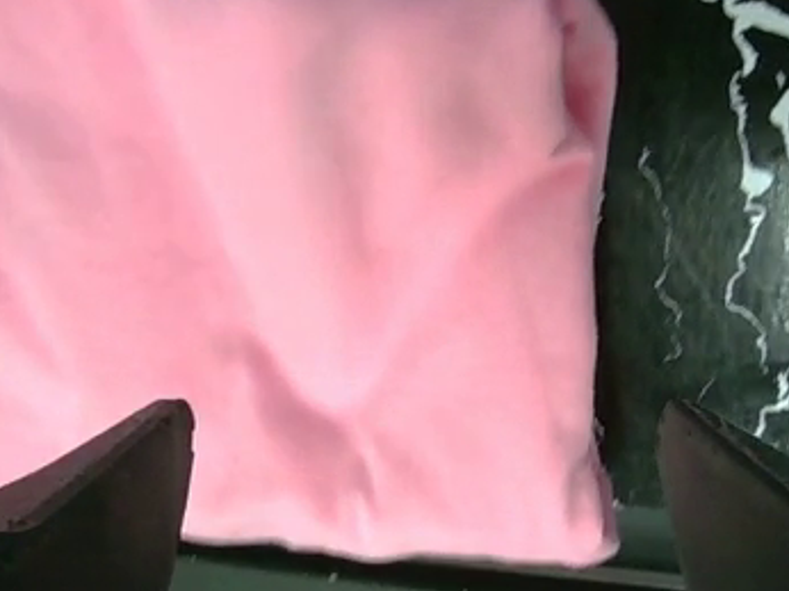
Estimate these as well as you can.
(1) How close are the fingertips to the pink cloth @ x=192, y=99, distance-wise?
a) 116 mm
b) 178 mm
Solution: a
